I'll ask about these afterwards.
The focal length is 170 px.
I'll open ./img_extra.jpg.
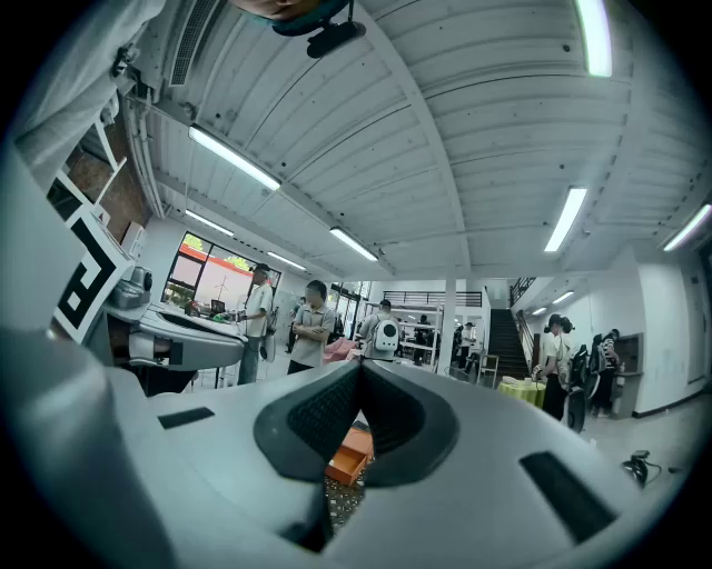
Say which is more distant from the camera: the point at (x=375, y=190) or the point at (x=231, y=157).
point at (x=375, y=190)
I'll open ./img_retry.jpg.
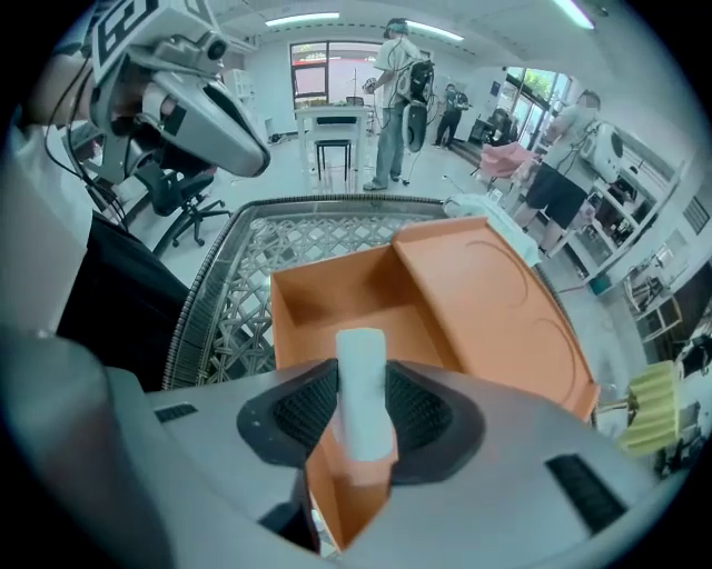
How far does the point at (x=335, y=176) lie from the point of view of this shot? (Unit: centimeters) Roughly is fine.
184
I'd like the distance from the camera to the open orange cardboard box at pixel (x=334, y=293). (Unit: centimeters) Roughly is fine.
18
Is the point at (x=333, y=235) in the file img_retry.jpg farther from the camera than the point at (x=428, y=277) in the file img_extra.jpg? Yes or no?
No.
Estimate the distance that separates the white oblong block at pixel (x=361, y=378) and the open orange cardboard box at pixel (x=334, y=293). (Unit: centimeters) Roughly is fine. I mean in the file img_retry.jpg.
10
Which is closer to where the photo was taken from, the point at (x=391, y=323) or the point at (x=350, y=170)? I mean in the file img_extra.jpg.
point at (x=350, y=170)
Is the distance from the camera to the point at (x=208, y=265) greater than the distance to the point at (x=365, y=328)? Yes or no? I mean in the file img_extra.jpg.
Yes.
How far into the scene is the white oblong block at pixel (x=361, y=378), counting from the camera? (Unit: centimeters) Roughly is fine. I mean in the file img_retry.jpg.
10
